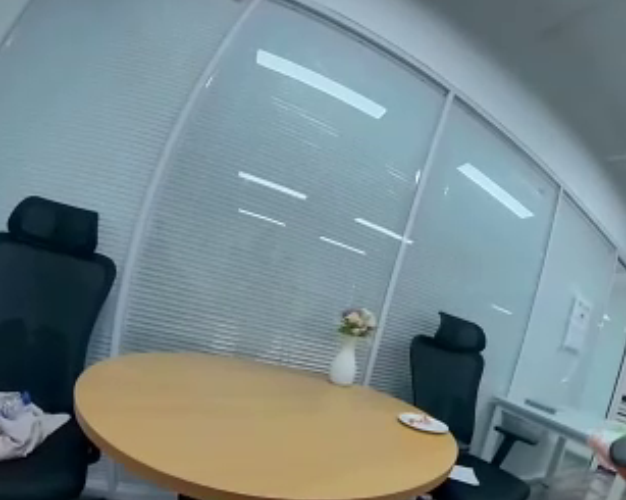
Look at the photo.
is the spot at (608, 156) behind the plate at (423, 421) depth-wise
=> yes
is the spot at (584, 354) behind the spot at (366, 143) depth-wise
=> yes
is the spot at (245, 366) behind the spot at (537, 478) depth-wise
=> no
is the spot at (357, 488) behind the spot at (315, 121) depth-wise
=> no
